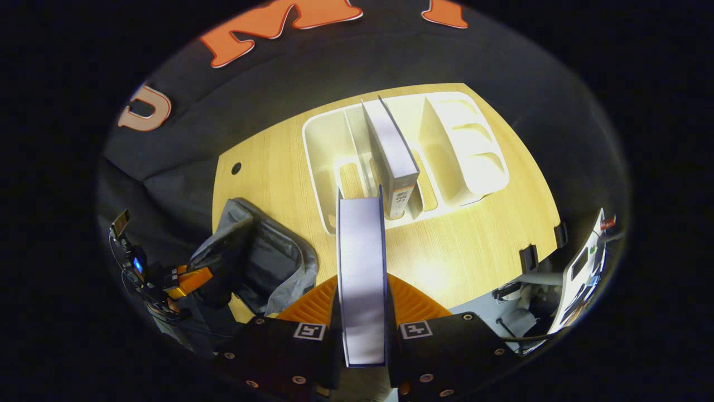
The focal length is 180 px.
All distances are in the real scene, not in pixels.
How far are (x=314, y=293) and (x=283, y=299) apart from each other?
14.00 inches

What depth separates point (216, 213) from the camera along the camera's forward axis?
0.540 meters

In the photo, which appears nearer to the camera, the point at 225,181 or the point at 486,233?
the point at 486,233

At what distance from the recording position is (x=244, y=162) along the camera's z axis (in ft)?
1.852

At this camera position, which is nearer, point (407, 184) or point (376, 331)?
point (376, 331)

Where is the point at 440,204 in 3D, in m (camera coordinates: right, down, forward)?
(0.194, -0.004, 0.387)

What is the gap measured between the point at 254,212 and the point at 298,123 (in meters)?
0.376

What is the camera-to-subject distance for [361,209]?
13.5 cm

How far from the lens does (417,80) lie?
465 mm

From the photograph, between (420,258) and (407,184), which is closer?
(407,184)

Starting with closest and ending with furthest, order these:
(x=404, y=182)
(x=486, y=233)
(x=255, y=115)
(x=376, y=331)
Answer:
(x=376, y=331) < (x=404, y=182) < (x=486, y=233) < (x=255, y=115)

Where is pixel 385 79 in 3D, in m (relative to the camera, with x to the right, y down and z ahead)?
(0.092, -0.477, 0.449)

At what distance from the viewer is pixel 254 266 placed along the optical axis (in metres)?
0.437

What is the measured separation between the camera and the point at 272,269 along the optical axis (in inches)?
16.61

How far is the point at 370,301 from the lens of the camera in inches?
4.37

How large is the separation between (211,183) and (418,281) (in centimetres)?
90.8

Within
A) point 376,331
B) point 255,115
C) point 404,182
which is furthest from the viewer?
point 255,115

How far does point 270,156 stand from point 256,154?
83 mm

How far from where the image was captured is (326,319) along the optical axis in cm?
7.9

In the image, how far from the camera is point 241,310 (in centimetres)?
41.5

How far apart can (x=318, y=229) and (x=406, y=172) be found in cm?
31.5

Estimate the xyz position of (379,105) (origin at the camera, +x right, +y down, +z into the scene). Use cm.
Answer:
(3.1, -16.6, 22.3)

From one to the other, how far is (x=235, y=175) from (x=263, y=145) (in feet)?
0.546
